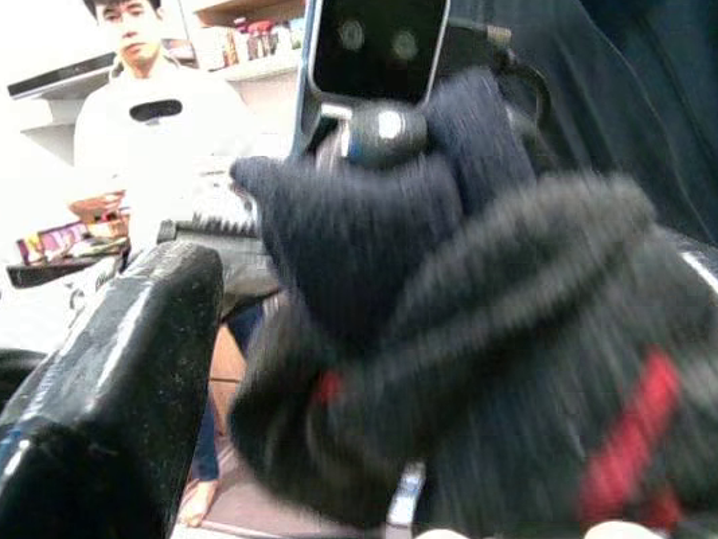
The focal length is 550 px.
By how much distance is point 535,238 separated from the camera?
6.7 cm

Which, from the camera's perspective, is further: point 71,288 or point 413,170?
point 71,288

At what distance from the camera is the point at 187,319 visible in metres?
0.076

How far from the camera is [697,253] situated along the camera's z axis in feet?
0.232

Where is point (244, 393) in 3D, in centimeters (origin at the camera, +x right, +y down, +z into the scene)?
(-2.2, 2.4, 10.4)

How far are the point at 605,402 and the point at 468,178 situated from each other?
3.3 cm

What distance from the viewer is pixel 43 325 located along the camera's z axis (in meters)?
0.284

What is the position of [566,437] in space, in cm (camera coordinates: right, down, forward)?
(2.4, 2.0, 6.3)

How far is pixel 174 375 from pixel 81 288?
26.8cm

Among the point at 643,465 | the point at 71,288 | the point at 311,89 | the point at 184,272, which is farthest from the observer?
the point at 71,288

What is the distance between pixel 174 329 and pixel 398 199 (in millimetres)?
35

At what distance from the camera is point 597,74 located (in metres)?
0.262

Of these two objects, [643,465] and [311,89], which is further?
[311,89]

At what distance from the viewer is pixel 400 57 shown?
17.6cm

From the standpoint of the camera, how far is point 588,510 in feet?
0.198

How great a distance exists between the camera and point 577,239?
2.63 inches

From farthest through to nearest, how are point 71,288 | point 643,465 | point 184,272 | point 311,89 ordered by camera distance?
point 71,288
point 311,89
point 184,272
point 643,465

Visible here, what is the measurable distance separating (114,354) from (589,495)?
57 mm

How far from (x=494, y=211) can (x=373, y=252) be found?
0.017 meters

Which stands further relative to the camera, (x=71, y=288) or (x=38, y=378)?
(x=71, y=288)

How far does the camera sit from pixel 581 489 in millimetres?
61

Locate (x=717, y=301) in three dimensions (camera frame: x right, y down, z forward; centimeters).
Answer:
(4.2, 0.4, 6.2)
